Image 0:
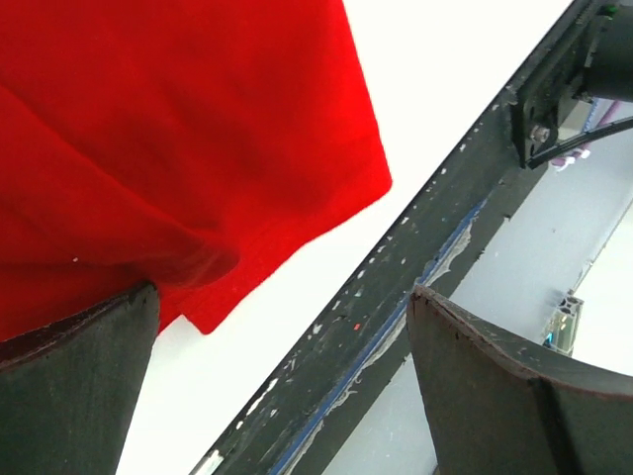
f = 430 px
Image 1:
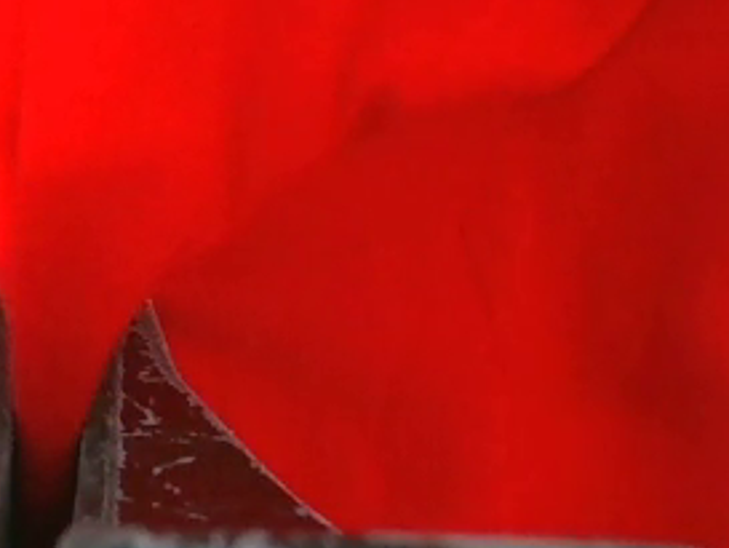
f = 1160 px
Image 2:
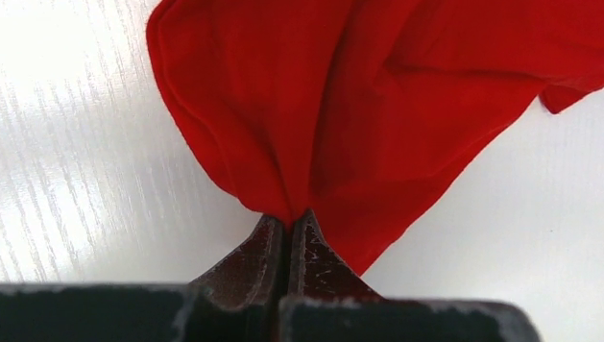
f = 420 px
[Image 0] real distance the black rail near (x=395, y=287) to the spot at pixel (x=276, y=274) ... 0.108 m
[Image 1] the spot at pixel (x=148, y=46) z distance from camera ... 0.130 m
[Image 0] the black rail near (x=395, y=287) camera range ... 0.276 m
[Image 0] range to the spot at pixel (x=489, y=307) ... 0.424 m
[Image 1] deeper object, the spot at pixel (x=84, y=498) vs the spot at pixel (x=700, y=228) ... the spot at pixel (x=700, y=228)
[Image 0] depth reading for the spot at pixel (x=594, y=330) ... 0.759 m
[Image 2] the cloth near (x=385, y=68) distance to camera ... 0.163 m
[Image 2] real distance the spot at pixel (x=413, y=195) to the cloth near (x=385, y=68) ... 0.056 m
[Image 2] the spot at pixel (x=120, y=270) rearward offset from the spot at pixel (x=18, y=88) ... 0.027 m
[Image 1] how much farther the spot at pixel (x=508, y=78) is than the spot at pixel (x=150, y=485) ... 0.104 m
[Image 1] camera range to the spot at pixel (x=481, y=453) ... 0.191 m
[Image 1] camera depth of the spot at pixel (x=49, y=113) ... 0.121 m
